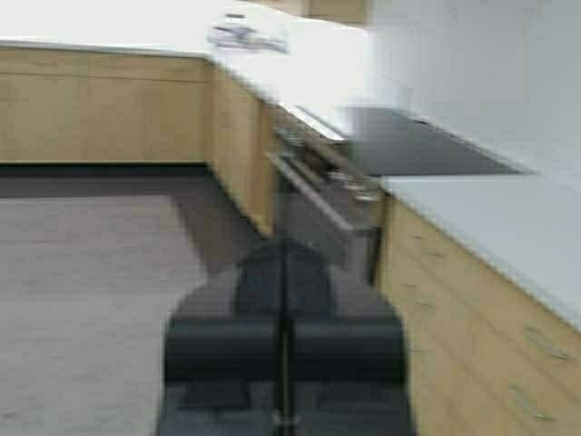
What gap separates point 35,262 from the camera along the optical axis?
247.4cm

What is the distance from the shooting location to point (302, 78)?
2881mm

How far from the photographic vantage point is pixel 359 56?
2706 millimetres

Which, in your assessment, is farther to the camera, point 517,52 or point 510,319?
point 517,52

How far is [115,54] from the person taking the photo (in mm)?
3121

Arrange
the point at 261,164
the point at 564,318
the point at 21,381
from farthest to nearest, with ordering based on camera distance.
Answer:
the point at 261,164, the point at 21,381, the point at 564,318

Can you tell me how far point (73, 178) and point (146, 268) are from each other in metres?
1.065

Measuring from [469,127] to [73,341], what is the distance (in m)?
1.543

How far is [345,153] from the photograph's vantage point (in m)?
1.847

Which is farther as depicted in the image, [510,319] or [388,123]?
[388,123]

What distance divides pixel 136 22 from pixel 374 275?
2.348m

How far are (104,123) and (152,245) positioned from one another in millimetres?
921

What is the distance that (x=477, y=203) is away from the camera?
1545mm

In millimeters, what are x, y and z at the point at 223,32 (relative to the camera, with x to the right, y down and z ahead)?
(-395, -1178, 3490)

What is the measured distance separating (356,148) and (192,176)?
1791 millimetres

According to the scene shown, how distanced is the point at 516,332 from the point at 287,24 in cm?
260.8

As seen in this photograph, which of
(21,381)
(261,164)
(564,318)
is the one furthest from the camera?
(261,164)

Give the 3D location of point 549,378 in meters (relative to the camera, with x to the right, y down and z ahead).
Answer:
(0.505, 0.280, 1.182)

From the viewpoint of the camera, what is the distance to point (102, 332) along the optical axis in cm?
210.7

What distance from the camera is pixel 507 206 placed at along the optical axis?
1.547 m

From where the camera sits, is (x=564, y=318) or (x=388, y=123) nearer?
(x=564, y=318)

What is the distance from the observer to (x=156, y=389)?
1.871 meters

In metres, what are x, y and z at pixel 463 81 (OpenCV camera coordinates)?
(0.594, -0.536, 2.092)
